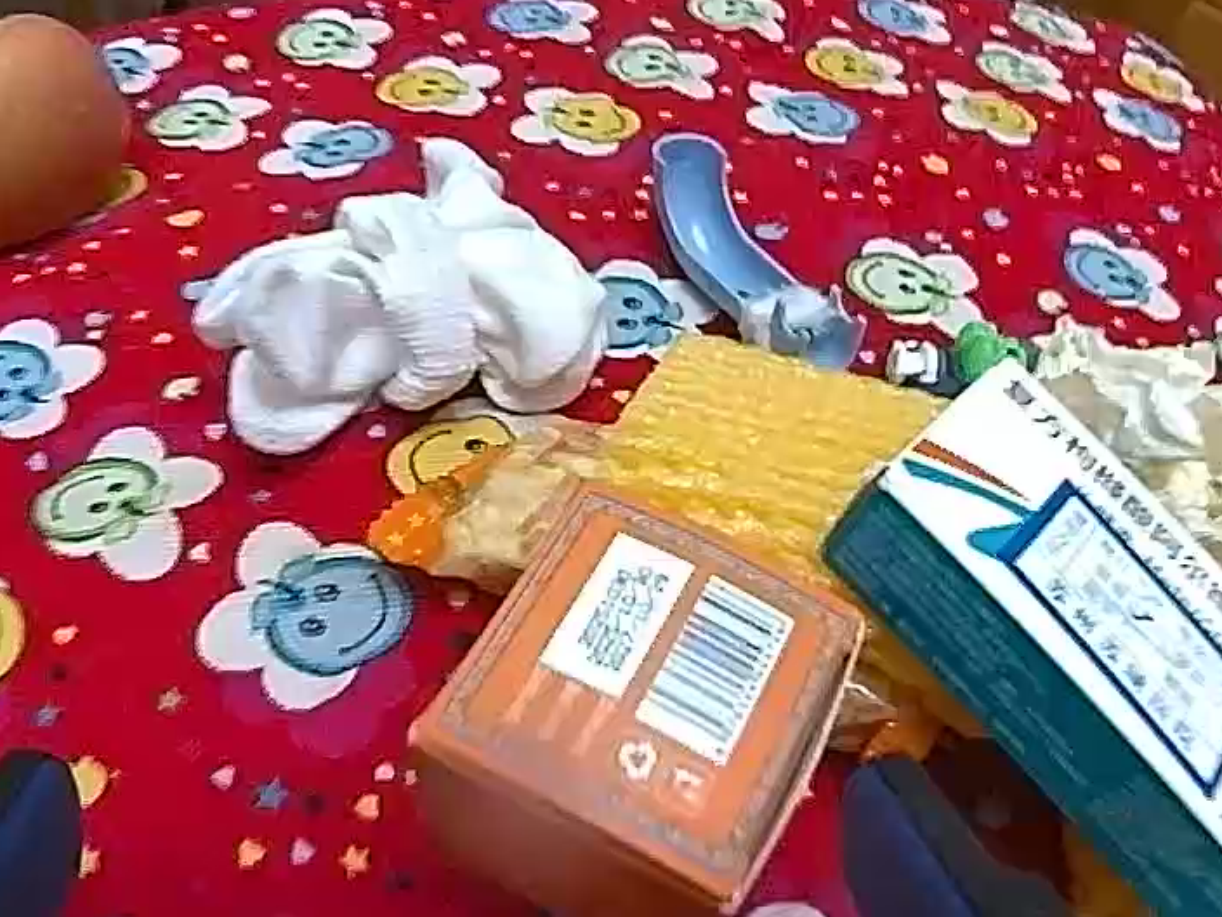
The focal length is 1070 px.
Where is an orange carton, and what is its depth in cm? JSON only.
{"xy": [632, 714], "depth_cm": 12.3}
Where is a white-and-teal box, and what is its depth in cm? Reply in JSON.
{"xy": [1092, 662], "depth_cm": 12.4}
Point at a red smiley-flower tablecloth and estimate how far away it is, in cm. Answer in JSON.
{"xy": [172, 888], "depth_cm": 15.6}
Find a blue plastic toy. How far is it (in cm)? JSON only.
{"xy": [745, 245], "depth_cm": 24.5}
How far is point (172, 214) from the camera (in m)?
0.28
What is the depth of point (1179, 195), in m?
0.29
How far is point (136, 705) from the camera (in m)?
0.18
